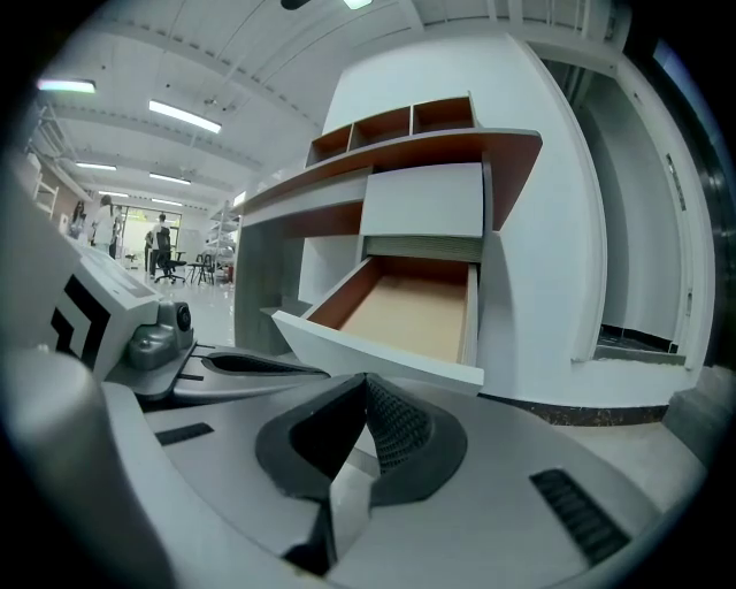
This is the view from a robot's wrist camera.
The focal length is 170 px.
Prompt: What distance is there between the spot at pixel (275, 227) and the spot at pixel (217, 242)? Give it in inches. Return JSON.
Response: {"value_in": 151.7}

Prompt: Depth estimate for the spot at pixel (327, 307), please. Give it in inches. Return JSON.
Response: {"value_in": 9.5}

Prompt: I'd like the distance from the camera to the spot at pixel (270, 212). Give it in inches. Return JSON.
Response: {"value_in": 19.1}

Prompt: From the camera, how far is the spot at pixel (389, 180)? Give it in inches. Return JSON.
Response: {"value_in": 10.7}

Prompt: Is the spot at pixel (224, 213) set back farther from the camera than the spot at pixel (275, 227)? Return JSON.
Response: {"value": true}

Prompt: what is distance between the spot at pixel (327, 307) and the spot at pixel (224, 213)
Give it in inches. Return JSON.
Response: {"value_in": 187.0}

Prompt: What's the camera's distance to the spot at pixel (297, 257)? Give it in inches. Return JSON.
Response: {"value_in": 34.1}

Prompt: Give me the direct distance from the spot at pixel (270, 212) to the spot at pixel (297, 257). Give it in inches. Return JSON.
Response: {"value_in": 15.5}

